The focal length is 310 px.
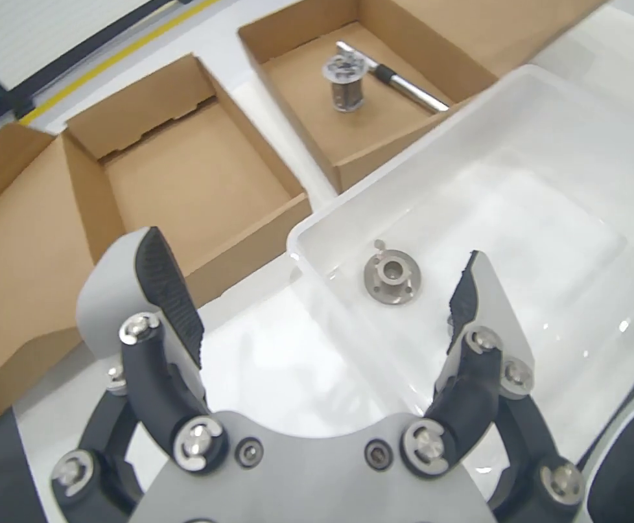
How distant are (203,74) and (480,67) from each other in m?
0.357

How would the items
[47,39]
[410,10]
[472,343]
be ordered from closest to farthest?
[472,343] < [410,10] < [47,39]

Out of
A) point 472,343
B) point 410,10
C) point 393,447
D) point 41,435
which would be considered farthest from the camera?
point 410,10

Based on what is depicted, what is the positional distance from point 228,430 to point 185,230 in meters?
0.333

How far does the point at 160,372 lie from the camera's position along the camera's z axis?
7.6 centimetres

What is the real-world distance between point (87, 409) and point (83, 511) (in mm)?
314

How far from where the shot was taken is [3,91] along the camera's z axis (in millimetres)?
1121

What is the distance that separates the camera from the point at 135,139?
423 mm

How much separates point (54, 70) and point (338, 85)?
1.595 m

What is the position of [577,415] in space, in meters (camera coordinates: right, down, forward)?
(0.212, 0.125, 0.259)

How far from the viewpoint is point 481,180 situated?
1.140ft

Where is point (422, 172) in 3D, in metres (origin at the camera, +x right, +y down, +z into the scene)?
(0.105, -0.089, 0.311)

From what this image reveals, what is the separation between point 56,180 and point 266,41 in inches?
14.34

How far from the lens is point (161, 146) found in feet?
1.361

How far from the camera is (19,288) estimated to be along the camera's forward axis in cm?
31.0

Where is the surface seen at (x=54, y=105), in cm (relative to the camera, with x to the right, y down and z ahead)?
(-110.5, -65.2, 114.2)

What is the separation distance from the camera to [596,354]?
0.272m

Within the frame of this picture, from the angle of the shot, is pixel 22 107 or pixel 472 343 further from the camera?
pixel 22 107

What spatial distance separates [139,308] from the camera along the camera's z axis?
8.4 centimetres

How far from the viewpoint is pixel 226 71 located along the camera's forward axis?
49.6cm

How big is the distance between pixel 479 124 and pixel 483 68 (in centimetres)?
6.8

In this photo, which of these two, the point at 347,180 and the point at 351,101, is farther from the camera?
the point at 351,101
